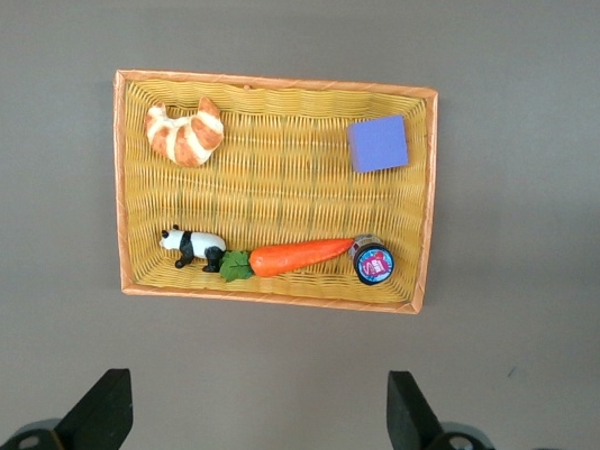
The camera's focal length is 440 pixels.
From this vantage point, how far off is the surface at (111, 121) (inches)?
The surface at (111, 121) appears at a camera distance of 23.2in.
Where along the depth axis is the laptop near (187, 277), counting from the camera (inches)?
This photo doesn't show any laptop.
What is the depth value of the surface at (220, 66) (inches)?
The estimated depth of the surface at (220, 66) from the camera is 22.8in.
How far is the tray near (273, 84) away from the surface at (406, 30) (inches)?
The actual distance between the tray near (273, 84) and the surface at (406, 30) is close to 7.7in.
